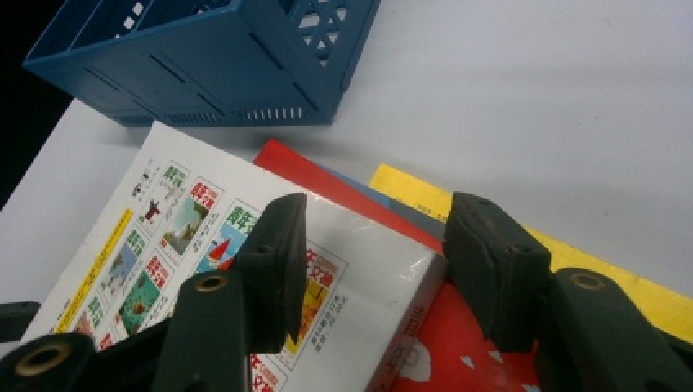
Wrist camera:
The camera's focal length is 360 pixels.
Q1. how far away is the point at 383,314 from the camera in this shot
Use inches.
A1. 3.9

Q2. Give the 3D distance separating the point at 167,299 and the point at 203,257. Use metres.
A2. 0.022

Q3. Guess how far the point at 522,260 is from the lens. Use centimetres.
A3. 6.6

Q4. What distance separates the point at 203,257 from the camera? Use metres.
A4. 0.143

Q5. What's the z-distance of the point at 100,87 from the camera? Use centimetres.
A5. 27.2

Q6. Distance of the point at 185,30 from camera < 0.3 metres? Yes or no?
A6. yes

